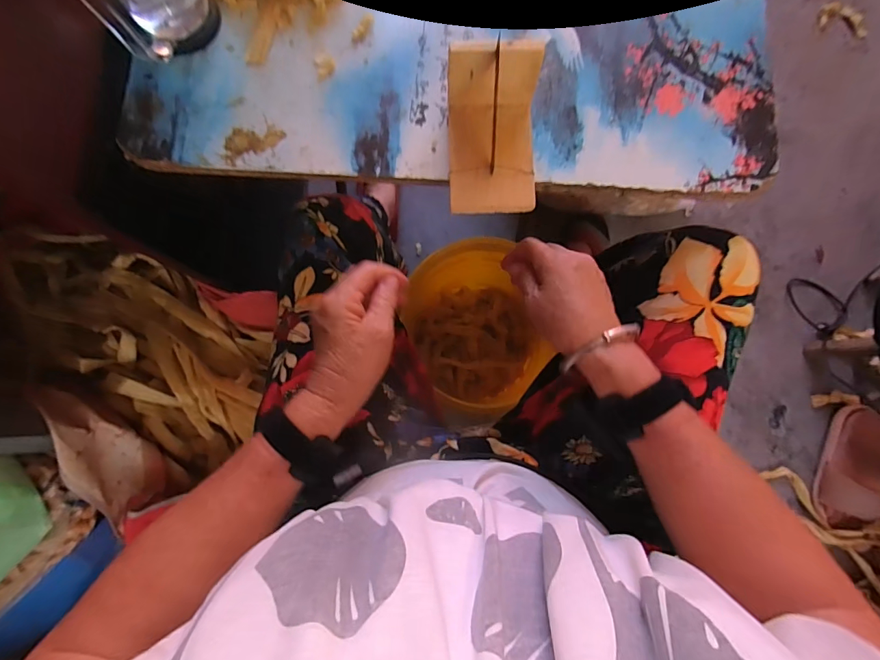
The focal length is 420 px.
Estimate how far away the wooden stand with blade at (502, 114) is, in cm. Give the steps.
Edges: (500, 35), (500, 213)
Actual size ~ 15.0 cm
Size in pixels = 213 - 35 = 178 px
Distance = focal length * actual size / size in pixels = 420 * 15.0 / 178 = 35.4 cm
